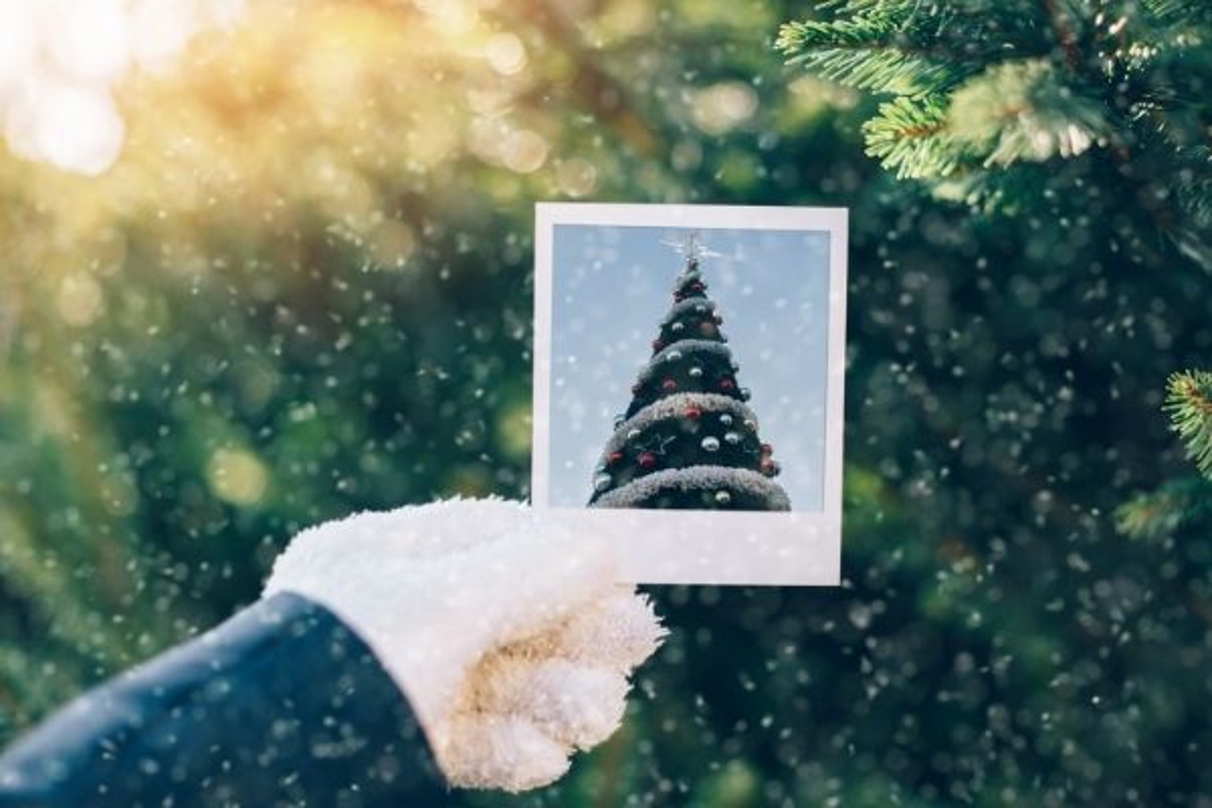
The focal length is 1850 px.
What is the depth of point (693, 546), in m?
0.566
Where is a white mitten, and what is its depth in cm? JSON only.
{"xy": [483, 629], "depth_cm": 42.2}
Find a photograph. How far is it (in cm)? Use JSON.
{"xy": [691, 366], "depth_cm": 56.6}
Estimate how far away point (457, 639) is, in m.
0.416
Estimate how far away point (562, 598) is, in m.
0.439
